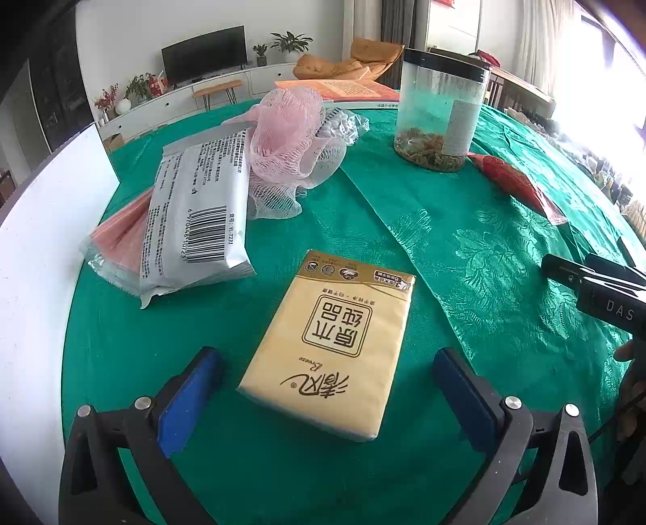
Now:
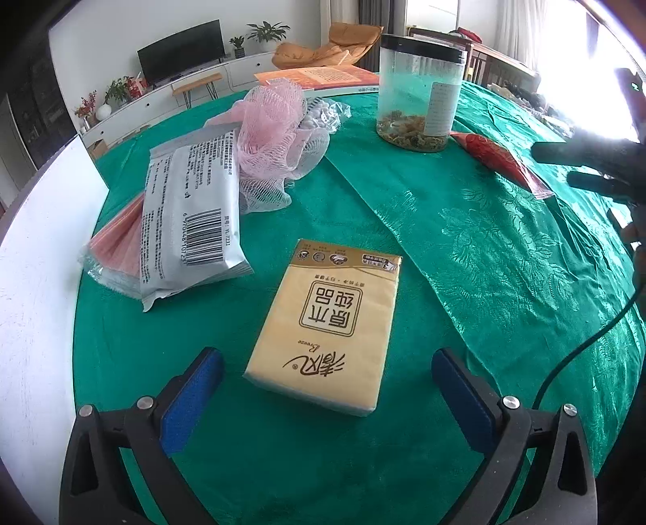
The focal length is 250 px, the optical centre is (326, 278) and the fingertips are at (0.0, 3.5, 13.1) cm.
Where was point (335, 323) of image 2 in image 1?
[341, 341]
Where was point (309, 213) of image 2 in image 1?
[320, 225]
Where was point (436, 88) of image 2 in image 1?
[456, 106]
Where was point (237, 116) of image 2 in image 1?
[252, 117]
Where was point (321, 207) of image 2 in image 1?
[333, 219]
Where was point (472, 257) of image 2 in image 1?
[485, 281]
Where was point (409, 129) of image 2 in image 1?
[427, 147]
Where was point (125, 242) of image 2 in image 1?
[129, 236]
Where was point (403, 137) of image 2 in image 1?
[421, 155]
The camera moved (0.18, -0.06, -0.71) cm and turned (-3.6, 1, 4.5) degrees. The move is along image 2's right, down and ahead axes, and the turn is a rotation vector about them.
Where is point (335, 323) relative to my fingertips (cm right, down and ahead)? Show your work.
In image 1: (341, 341)
Lens distortion: small
Corrected for the turn = (341, 341) rotated by (3.6, -1, -4.5) degrees = (341, 323)
Disparity in x = 341 - 335 = 6 px, too small to triangulate
Depth by eye ~ 9.8 cm
Right of the camera = (x - centre x) * depth / focal length = (335 - 326) * 9.8 / 250 = 0.4 cm
Down from the camera = (y - centre y) * depth / focal length = (323 - 278) * 9.8 / 250 = 1.8 cm
From the fingertips = (right, down, depth) - fingertips = (0.4, 1.8, 9.8) - (0.0, 3.5, 13.1) = (0.4, -1.7, -3.3) cm
Would closing now pinch that exact spot? no
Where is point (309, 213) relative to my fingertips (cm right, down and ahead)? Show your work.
In image 1: (320, 225)
Lens distortion: small
Corrected for the turn = (320, 225) rotated by (3.6, -1, -4.5) degrees = (311, 209)
Disparity in y = 209 - 213 = -4 px, too small to triangulate
Depth by eye ~ 16.3 cm
Right of the camera ~ -1.2 cm
Down from the camera ~ -4.4 cm
From the fingertips = (right, down, depth) - fingertips = (-1.2, -4.4, 16.3) - (0.0, 3.5, 13.1) = (-1.2, -7.9, 3.2) cm
Would closing now pinch that exact spot? no
